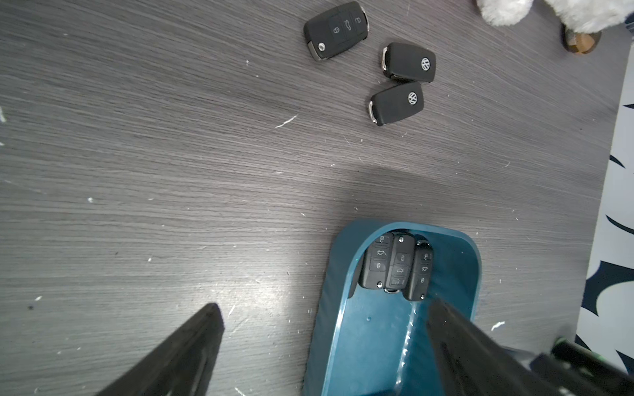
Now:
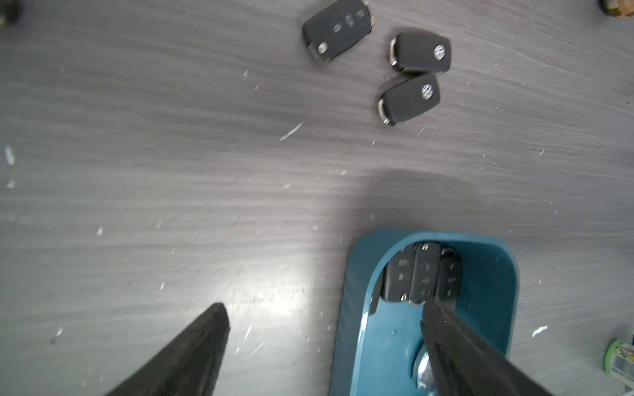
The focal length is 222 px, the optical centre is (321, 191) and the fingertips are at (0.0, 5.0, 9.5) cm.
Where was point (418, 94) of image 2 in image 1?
[405, 99]
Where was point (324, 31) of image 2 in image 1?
[324, 31]
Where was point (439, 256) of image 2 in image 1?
[414, 248]
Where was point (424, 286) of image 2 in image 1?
[399, 276]
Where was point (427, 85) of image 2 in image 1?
[413, 93]
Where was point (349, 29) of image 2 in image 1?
[347, 32]
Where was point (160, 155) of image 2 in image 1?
[158, 130]
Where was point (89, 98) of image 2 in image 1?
[91, 65]
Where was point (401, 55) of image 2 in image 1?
[391, 63]
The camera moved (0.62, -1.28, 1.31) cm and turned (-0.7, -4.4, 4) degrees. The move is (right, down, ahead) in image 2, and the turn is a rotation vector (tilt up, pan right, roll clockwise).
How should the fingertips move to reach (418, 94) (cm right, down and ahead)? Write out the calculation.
Match in image 1: (405, 99)
Lens distortion: small
Without the rotation = (405, 99) rotated by (0.7, 4.4, -4) degrees = (419, 86)
Shift in y = 86 - 94 = -8 px, too small to triangulate
Depth ≈ 21.6 cm
Right of the camera ≈ 9.5 cm
Down from the camera ≈ -8.9 cm
From the fingertips = (right, down, depth) - fingertips = (9.5, -8.9, 21.6) - (0.0, 5.0, 9.5) = (9.5, -13.9, 12.1) cm
Would the fingertips close on that exact spot? no
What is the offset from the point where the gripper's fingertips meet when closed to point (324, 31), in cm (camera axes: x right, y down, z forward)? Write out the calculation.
Match in image 1: (324, 31)
Lens distortion: small
Without the rotation = (324, 31) rotated by (0.7, 4.4, -4) degrees = (330, 26)
Shift in x = 330 - 324 = 6 px, too small to triangulate
Depth ≈ 18.4 cm
Right of the camera ≈ 0.2 cm
Down from the camera ≈ -12.5 cm
From the fingertips = (right, down, depth) - fingertips = (0.2, -12.5, 18.4) - (0.0, 5.0, 9.5) = (0.2, -17.5, 8.9) cm
Would the fingertips close on that exact spot? no
